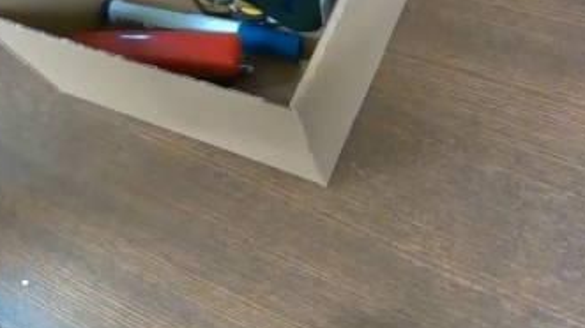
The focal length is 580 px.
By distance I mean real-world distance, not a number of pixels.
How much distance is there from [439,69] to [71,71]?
202mm

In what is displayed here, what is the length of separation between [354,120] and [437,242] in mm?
80

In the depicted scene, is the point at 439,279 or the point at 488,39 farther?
the point at 488,39

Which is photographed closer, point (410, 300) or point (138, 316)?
point (410, 300)

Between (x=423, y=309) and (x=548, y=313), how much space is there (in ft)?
0.18

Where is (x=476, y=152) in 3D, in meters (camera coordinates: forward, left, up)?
(0.309, -0.093, 0.006)

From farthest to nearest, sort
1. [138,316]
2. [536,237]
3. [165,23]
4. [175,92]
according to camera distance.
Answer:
[165,23] > [138,316] > [536,237] > [175,92]

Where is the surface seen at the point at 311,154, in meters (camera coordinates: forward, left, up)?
(0.270, -0.008, 0.004)

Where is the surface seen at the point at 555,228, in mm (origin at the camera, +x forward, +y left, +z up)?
(291, -125, -31)

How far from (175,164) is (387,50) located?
139 millimetres

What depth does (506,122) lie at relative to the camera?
31.2 cm

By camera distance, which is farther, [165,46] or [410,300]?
[165,46]

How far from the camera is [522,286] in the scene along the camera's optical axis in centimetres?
28.4

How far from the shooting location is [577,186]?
29.6cm

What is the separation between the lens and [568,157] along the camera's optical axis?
30.1cm

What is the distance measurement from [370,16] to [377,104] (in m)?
0.06

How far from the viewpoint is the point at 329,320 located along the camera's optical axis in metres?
0.29

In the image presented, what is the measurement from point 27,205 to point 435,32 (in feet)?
0.88

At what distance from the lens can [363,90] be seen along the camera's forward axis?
31.9 centimetres

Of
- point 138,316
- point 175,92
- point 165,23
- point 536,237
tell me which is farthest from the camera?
point 165,23

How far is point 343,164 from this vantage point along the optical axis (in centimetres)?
32.0

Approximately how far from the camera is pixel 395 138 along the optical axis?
0.32 metres

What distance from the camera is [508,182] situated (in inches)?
11.88
